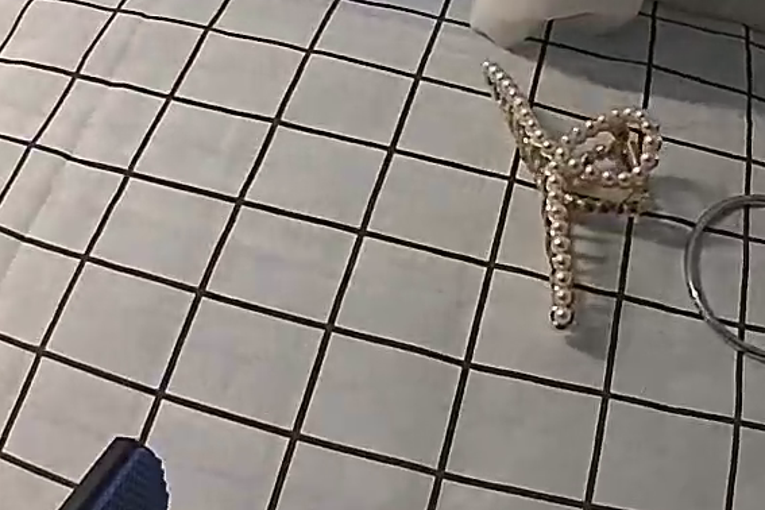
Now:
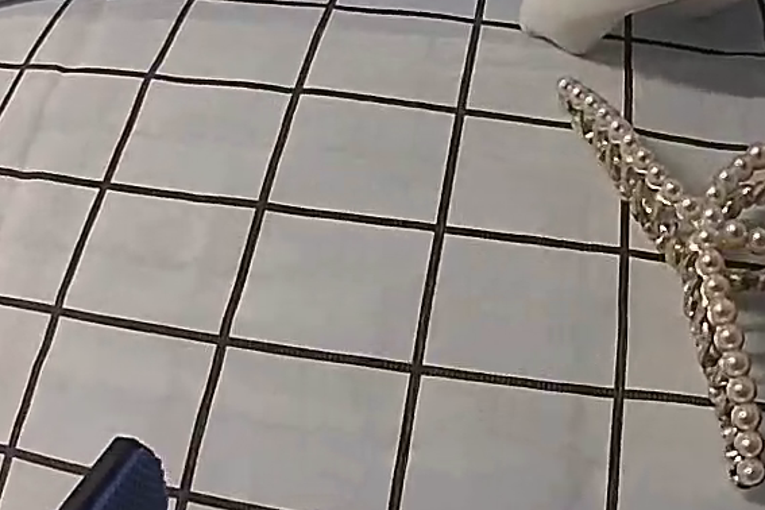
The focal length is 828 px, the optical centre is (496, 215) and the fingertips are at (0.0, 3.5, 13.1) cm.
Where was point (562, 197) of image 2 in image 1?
[475, 140]
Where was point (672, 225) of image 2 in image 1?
[539, 161]
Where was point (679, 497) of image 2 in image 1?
[519, 334]
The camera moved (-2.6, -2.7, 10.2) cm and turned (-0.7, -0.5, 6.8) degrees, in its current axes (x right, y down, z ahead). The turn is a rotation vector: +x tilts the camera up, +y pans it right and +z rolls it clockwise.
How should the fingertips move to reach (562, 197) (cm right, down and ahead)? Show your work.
In image 1: (475, 140)
Lens distortion: small
Without the rotation = (475, 140) rotated by (0.7, 0.5, -6.8) degrees = (473, 132)
Shift in x = 473 - 562 = -89 px
Pixels from centre = 473 - 496 = -23 px
Depth = (focal length · move right - pixels from centre · move ahead) / shift = (828 · (-2.6) - (-23) · 10.2) / (-89) = (-2152.8 - (-234.6)) / (-89) = -1918.2 / (-89) = 21.6 cm
Right of the camera = (x - centre x) · depth / focal length = (562 - 496) · 21.6 / 828 = 1.7 cm
Down from the camera = (y - centre y) · depth / focal length = (197 - 215) · 21.6 / 828 = -0.5 cm
Offset = (right, down, depth) - fingertips = (1.7, -0.5, 21.6) - (0.0, 3.5, 13.1) = (1.7, -4.0, 8.5) cm
If I closed now, would that point be between the fingertips? no
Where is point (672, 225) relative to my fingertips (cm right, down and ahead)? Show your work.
In image 1: (539, 161)
Lens distortion: small
Without the rotation = (539, 161) rotated by (0.7, 0.5, -6.8) degrees = (539, 146)
Shift in x = 539 - 672 = -133 px
Pixels from centre = 539 - 496 = 43 px
Depth = (focal length · move right - pixels from centre · move ahead) / shift = (828 · (-2.6) - 43 · 10.2) / (-133) = (-2152.8 - 438.6) / (-133) = -2591.4 / (-133) = 19.5 cm
Right of the camera = (x - centre x) · depth / focal length = (672 - 496) · 19.5 / 828 = 4.1 cm
Down from the camera = (y - centre y) · depth / focal length = (225 - 215) · 19.5 / 828 = 0.2 cm
Offset = (right, down, depth) - fingertips = (4.1, 0.2, 19.5) - (0.0, 3.5, 13.1) = (4.1, -3.3, 6.4) cm
If I closed now, would that point be between the fingertips? no
